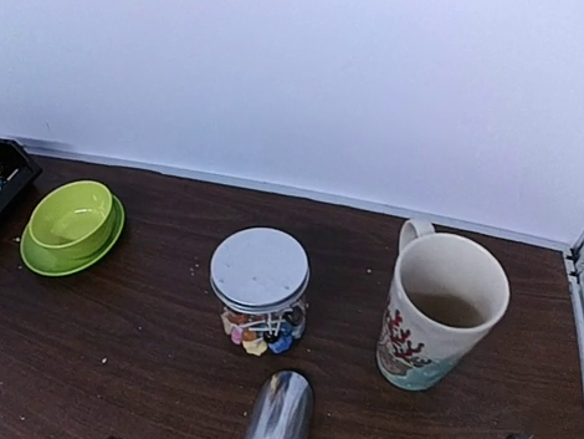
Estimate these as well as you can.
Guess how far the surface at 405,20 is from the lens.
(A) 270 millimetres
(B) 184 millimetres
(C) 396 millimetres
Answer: (C)
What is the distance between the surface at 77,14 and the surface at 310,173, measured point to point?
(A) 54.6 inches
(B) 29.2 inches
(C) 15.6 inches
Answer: (C)
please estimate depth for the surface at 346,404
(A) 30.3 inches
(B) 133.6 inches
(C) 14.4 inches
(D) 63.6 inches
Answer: (C)
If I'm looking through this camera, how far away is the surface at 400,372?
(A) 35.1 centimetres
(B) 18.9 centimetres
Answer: (A)
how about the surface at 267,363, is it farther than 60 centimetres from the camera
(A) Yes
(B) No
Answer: (B)
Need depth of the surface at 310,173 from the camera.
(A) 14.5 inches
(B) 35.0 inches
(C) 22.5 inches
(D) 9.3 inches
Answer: (C)
